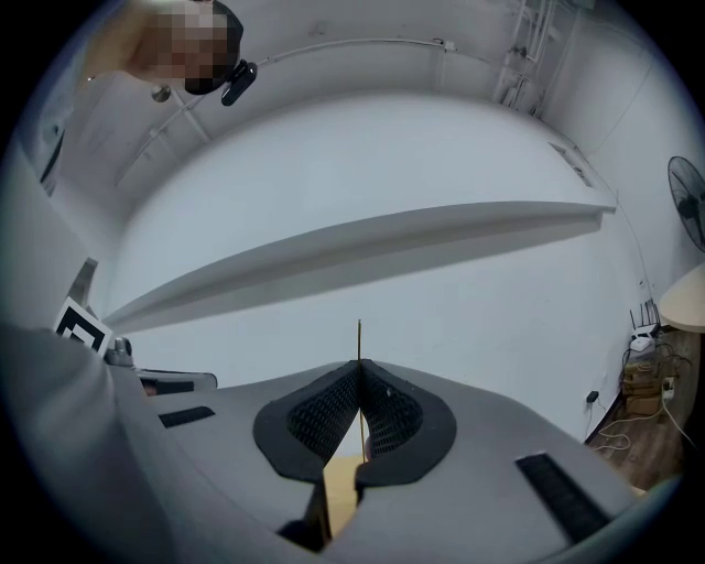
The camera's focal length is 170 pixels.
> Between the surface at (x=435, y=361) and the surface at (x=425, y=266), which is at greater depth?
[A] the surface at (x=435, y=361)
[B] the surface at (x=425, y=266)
B
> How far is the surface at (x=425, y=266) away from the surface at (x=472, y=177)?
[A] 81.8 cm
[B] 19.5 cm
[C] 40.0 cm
C
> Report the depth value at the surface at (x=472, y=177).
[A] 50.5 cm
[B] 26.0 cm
A
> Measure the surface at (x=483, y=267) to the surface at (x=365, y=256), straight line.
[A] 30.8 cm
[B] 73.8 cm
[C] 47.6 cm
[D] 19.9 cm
C
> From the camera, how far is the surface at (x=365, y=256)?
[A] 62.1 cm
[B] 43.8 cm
A
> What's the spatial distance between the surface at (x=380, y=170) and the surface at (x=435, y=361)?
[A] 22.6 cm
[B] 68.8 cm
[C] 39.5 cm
B
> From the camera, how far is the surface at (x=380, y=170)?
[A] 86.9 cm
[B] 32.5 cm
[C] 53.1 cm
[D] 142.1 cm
C
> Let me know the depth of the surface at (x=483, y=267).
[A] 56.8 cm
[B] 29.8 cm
A
